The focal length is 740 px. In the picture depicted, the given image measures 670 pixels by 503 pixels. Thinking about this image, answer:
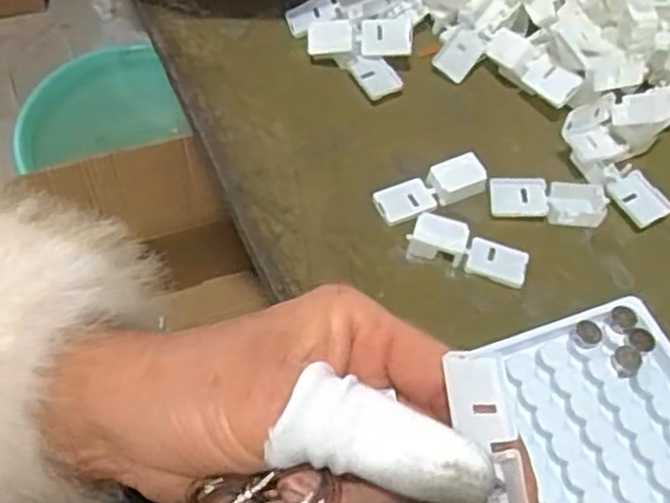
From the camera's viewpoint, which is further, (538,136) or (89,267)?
(538,136)

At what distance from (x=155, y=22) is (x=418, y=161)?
0.173 metres

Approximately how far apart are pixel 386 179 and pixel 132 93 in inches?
38.41

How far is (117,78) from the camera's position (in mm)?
1222

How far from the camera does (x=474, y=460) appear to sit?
20.3cm

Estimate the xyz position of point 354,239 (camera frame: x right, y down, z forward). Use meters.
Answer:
(0.009, -0.006, 0.356)

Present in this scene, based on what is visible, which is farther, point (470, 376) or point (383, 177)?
point (383, 177)

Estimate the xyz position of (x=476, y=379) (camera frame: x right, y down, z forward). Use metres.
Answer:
(0.043, 0.039, 0.228)

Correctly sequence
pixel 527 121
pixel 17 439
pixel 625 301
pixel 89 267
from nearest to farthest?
pixel 17 439, pixel 89 267, pixel 625 301, pixel 527 121

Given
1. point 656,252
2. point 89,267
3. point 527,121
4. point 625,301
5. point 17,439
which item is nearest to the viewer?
point 17,439

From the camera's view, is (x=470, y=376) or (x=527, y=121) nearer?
(x=470, y=376)

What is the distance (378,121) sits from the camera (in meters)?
0.392

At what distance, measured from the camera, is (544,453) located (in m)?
0.292

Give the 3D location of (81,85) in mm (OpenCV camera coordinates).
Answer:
(-422, -277, 1219)

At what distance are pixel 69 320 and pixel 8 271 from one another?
26 mm

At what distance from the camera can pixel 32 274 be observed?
240 mm

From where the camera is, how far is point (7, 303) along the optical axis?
0.231 m

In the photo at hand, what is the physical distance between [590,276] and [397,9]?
0.186m

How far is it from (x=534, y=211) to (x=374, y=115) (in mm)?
97

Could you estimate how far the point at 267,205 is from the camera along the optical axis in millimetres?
360

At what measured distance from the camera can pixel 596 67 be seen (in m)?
0.386

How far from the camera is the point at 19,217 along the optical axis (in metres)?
0.269

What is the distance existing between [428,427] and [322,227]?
0.165 meters
